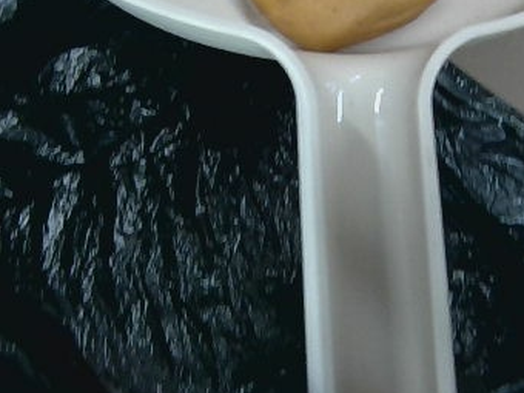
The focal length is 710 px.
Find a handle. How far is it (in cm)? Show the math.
Position in the image: (378, 332)
Edge pixels: (305, 298), (446, 292)
Span in the image = sqrt((446 - 305)^2 + (298 - 292)^2) = 141 px
True span ≈ 2.9 cm
Depth = focal length * true span / span in the image = 710 * 2.9 / 141 = 14.6 cm
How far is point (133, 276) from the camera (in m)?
0.37
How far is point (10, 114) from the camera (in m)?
0.36
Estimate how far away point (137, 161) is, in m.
0.38
